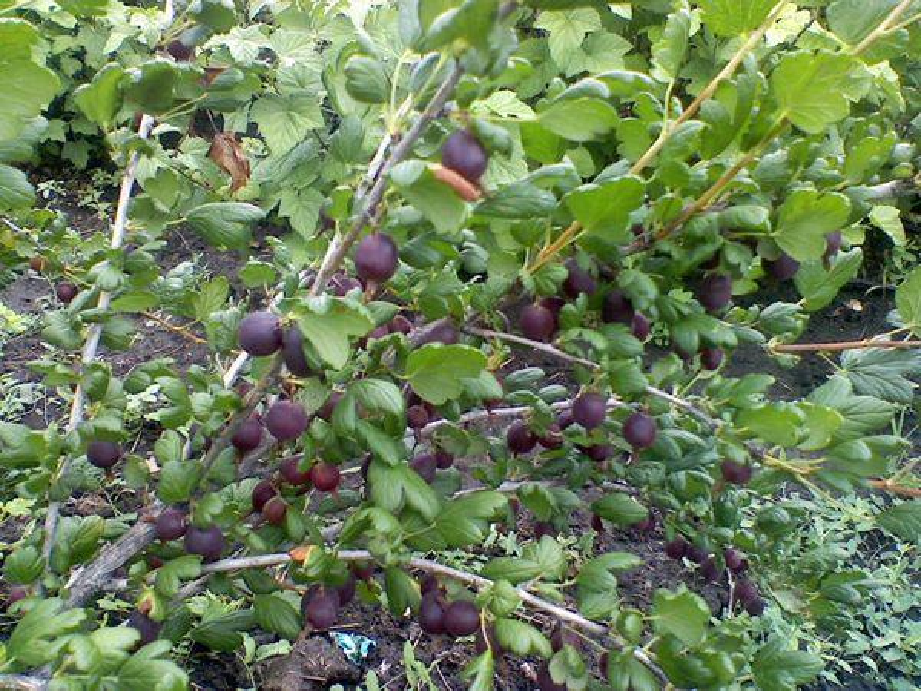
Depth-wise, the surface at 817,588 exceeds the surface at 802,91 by 214mm.
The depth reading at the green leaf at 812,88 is 595mm.
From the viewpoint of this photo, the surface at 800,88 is 597mm away.
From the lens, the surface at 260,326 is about 603mm away.
